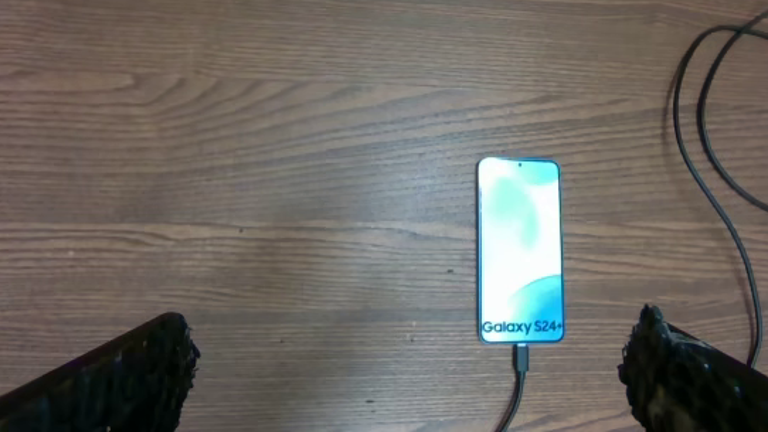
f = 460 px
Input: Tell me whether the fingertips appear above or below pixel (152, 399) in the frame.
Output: Above.
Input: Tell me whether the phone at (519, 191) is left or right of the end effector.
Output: Right.
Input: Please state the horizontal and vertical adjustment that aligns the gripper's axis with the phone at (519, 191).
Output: 3.5 inches to the right; 4.7 inches down.
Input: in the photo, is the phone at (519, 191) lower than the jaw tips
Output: No.
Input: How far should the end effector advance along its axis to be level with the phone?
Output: 11.5 inches.
